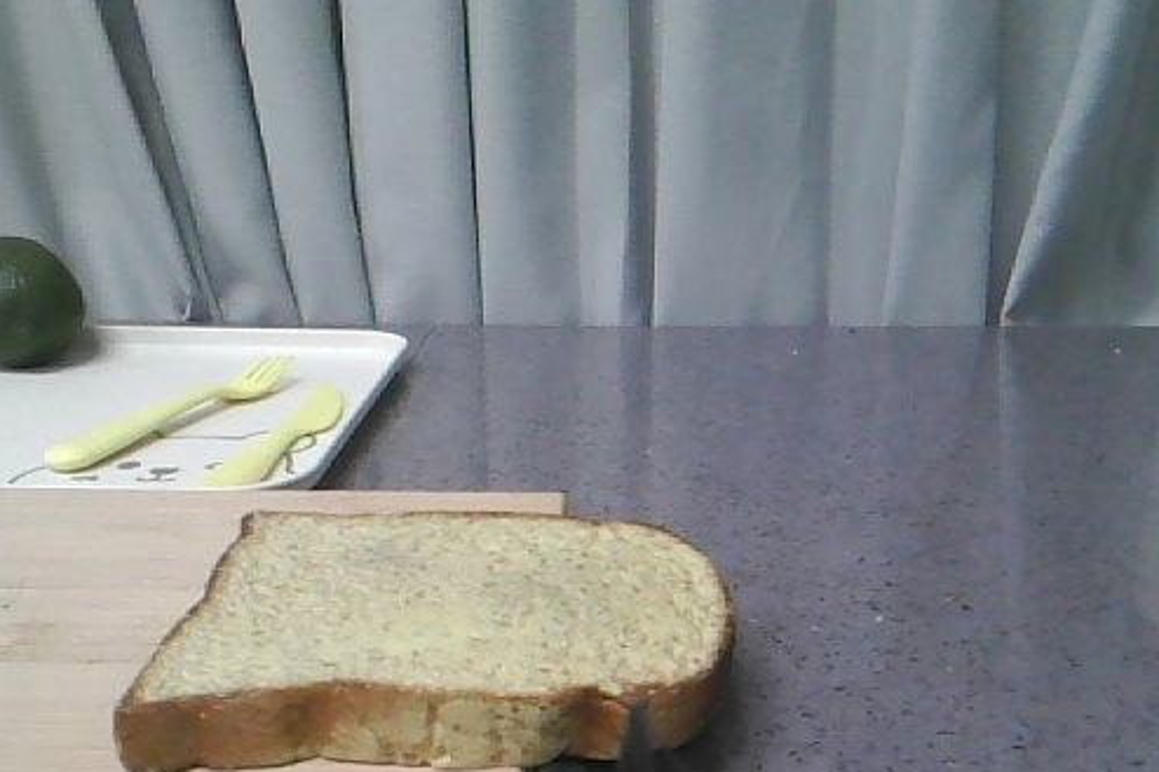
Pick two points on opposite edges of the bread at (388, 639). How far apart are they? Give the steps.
Physical size: about 14.3 cm
Edge pixels: (161, 645), (733, 632)
Size in the image = sqrt((733 - 161)^2 + (645 - 632)^2) = 572 px
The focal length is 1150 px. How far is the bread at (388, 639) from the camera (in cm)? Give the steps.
Distance = focal length * physical size / size in the image = 1150 * 14.3 / 572 = 28.8 cm
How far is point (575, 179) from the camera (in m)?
0.741
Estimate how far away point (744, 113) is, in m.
0.696
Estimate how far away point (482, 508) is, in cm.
41.7
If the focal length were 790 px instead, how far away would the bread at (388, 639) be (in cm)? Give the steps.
Distance = focal length * physical size / size in the image = 790 * 14.3 / 572 = 19.8 cm
